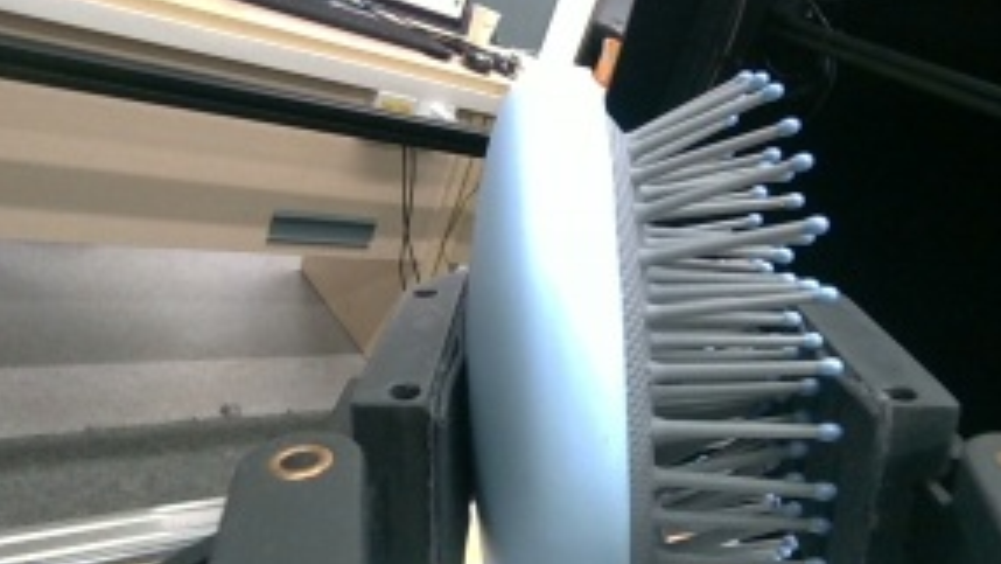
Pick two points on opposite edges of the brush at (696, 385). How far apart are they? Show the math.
Actual span ≈ 4.0 cm
Edge pixels: (472, 391), (818, 383)
Span in pixels = √((818 - 472)² + (391 - 383)²) = 346 px
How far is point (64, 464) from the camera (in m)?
1.228
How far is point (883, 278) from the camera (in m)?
1.284
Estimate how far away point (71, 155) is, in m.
1.159
